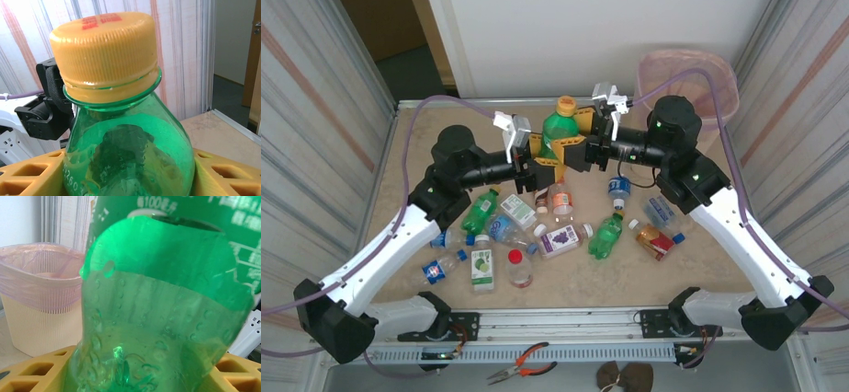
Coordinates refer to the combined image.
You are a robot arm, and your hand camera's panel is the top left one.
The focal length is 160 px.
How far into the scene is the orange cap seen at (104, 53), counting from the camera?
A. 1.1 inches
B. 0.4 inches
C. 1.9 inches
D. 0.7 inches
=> C. 1.9 inches
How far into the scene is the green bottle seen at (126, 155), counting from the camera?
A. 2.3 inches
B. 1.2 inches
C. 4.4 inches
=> A. 2.3 inches
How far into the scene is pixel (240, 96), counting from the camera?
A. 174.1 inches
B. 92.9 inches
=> B. 92.9 inches
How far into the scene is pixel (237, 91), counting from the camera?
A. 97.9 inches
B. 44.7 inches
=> A. 97.9 inches
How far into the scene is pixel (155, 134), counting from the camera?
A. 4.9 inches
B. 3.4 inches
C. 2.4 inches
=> C. 2.4 inches
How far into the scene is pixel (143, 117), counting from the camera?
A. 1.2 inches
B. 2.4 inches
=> B. 2.4 inches
